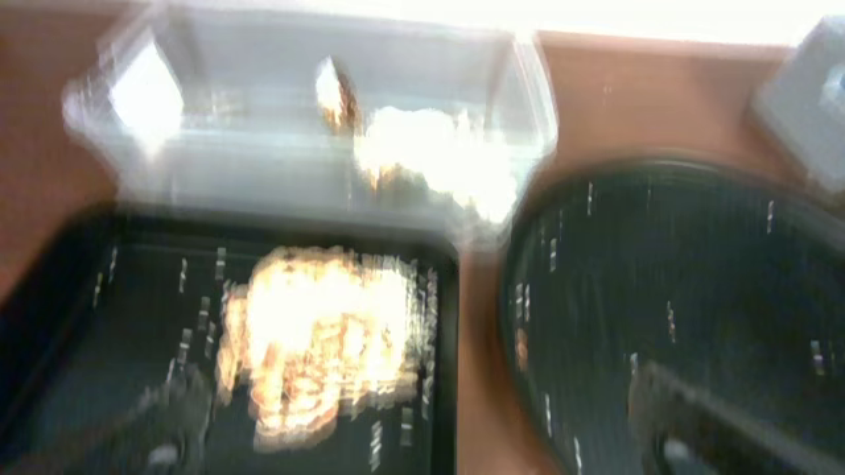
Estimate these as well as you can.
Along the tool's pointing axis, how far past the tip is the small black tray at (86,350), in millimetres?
138
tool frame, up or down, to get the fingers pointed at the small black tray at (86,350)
down
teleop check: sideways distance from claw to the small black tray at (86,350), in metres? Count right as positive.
-0.212
